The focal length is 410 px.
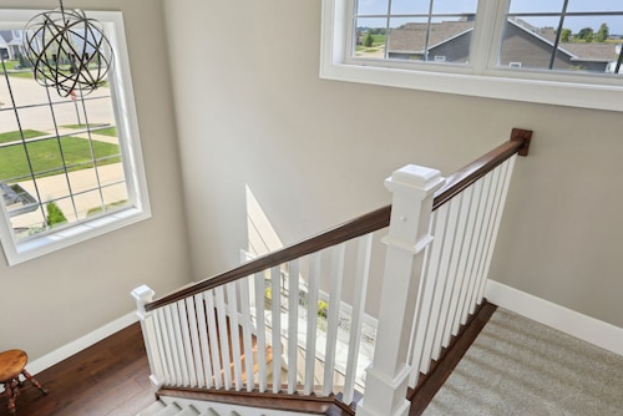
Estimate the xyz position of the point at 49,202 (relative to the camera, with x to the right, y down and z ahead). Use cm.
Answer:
(-231, -5, 351)

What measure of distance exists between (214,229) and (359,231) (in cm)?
310

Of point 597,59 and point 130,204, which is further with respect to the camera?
point 130,204

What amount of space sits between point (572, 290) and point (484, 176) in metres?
0.96

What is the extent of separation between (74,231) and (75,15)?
1951 millimetres

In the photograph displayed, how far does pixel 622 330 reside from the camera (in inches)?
79.0

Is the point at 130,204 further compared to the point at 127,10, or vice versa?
the point at 130,204

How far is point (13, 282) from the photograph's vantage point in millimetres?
3344

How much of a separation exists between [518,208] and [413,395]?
111 centimetres

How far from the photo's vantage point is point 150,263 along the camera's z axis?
4293 mm

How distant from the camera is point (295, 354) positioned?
5.68ft

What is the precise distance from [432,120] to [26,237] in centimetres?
342

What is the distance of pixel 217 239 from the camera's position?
416 cm

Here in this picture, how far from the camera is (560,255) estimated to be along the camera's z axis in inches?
82.9

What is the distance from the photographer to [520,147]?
1.99 meters

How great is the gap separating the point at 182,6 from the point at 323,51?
5.15 feet

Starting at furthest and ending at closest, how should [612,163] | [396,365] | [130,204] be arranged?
[130,204] → [612,163] → [396,365]

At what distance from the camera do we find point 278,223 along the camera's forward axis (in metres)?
3.45

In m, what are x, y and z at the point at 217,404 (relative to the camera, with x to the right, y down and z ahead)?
(-0.57, 1.19, 2.43)

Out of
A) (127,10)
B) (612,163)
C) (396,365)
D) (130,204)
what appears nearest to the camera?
(396,365)

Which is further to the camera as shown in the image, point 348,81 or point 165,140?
point 165,140

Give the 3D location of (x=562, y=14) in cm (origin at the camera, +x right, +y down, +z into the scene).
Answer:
(116, -90, 198)

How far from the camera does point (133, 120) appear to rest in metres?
3.75
